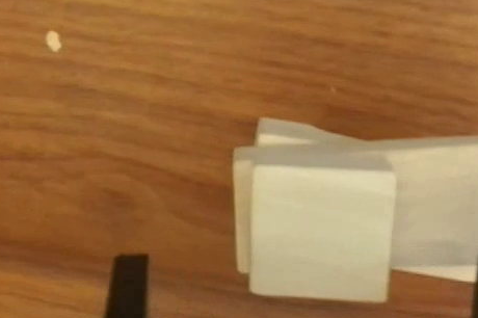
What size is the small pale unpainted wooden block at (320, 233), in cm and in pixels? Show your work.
Real span: about 3.6 cm
Edges: (317, 297), (326, 151)
Span in pixels = sqrt((326 - 317)^2 + (297 - 151)^2) = 146 px
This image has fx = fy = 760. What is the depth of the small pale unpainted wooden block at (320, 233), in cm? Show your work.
Depth = focal length * real span / span in pixels = 760 * 3.6 / 146 = 18.7 cm
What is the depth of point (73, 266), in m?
0.237
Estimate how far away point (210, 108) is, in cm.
22.0
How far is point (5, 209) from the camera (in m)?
0.235
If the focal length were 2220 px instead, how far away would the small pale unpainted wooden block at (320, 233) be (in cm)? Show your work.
Depth = focal length * real span / span in pixels = 2220 * 3.6 / 146 = 54.7 cm
